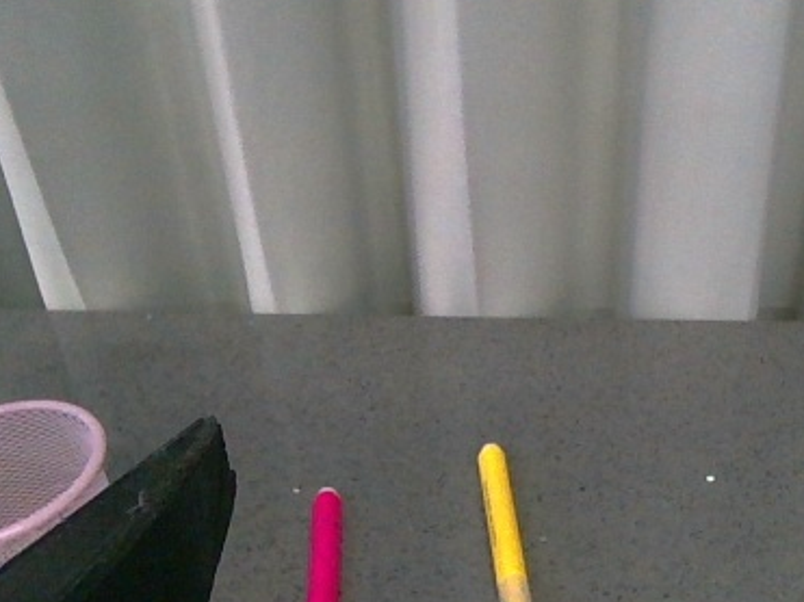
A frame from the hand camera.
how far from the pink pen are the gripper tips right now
397 millimeters
